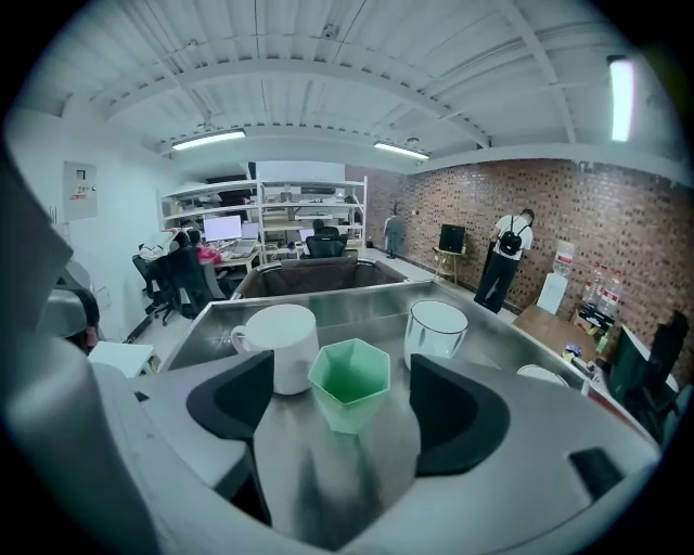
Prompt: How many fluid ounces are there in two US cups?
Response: Two US cups make 16 US fluid ounces.

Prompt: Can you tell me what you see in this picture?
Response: I see a few cups on a shiny metal surface between my gripper's fingers, in a workshop-like office with shelves, desks, people and a brick wall.

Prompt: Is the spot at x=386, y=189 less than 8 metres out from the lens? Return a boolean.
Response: True

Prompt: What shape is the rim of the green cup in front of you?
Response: A hexagon

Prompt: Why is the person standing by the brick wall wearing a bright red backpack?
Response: The backpack that person is wearing is black, not red.

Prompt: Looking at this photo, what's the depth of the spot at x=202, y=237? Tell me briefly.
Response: About 2.19 metres.

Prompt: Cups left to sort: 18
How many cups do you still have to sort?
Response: 18 cups

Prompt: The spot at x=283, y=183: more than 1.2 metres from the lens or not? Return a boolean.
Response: True

